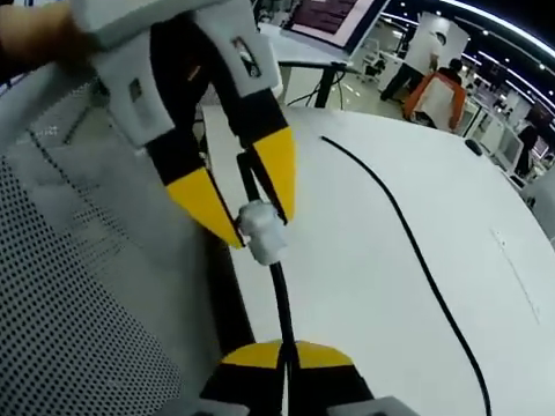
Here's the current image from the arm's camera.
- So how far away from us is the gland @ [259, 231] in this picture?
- approx. 0.12 meters
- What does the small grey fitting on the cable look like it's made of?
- Probably plastic
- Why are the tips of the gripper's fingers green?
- The fingertips are actually yellow, not green.
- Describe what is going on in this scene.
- A gripper with yellow-tipped fingers is holding a pale grey fitting around a black cable, while another pair of yellow-tipped fingers at the bottom holds the cable too. More of the black cable lies across a white table. Behind it is a bright office-like room with desks, a screen and a few people.
